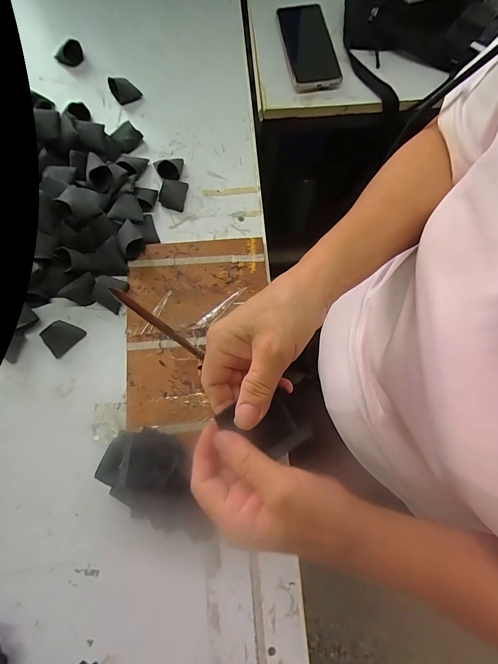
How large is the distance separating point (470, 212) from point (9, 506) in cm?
50.8

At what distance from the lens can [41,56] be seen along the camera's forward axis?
48.8 centimetres

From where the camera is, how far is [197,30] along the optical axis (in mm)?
508

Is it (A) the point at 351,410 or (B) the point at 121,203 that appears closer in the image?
(A) the point at 351,410

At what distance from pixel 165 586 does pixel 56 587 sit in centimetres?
11.5

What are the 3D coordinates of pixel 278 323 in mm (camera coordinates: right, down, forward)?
(19, -5, 197)

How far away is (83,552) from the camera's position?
13.26 inches

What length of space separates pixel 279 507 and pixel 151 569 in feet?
0.81

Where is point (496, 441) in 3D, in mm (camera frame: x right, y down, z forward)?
(137, 60, 173)

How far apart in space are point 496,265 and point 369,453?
22.5 centimetres

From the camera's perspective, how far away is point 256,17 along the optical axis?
487mm

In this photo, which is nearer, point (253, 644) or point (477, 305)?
point (477, 305)

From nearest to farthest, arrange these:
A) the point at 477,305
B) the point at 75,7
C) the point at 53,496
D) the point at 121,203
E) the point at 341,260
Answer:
the point at 477,305, the point at 341,260, the point at 53,496, the point at 121,203, the point at 75,7

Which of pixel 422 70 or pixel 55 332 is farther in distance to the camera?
pixel 422 70

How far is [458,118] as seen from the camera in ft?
0.79

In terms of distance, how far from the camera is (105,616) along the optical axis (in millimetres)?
323

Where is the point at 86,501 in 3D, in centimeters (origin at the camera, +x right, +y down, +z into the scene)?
(-17.9, 18.7, 34.5)

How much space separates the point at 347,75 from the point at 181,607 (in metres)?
0.72

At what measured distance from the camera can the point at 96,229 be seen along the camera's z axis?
38.4 centimetres

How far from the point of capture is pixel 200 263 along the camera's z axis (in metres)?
0.40

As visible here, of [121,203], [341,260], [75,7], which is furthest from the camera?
[75,7]

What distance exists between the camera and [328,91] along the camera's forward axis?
46.7 cm

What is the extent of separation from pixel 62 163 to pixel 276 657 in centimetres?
62.0
